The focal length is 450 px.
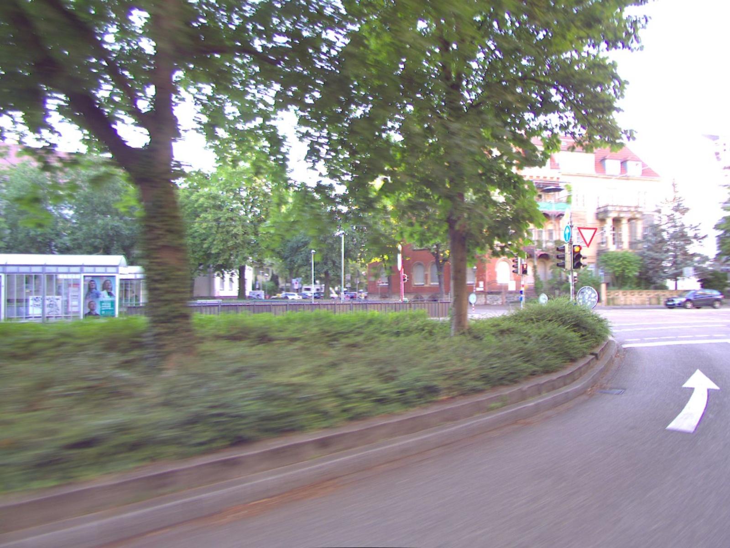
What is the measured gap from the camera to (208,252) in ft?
130

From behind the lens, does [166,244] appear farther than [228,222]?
No

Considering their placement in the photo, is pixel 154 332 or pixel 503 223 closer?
pixel 154 332

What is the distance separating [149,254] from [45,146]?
11.8 feet

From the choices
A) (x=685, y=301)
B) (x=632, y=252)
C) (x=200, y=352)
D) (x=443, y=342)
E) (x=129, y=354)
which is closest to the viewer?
(x=129, y=354)

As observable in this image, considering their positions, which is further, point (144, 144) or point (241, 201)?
point (241, 201)

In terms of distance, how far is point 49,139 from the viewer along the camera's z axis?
7.26m

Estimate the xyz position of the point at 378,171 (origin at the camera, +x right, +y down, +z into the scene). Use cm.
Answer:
(22, -170, 774)

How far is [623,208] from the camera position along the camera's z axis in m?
48.8

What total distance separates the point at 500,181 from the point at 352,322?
484 centimetres

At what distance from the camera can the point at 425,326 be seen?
10.7 m

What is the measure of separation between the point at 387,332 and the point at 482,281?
1520 inches

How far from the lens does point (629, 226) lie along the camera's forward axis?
51.1 metres

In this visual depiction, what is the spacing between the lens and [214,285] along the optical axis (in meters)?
58.2

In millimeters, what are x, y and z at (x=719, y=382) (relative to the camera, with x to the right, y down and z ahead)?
(5697, 1681, 7168)

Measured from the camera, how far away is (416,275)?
172 feet

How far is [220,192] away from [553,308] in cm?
3256

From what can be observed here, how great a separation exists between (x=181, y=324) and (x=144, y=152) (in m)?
2.15

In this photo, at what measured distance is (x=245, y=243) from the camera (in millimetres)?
38449

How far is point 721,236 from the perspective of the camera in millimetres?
46181

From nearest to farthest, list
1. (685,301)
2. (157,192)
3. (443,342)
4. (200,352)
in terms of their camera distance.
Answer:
(157,192), (200,352), (443,342), (685,301)

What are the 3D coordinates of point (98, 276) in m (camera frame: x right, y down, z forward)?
(-10.61, 0.11, 17.94)

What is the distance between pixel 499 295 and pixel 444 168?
39884 millimetres
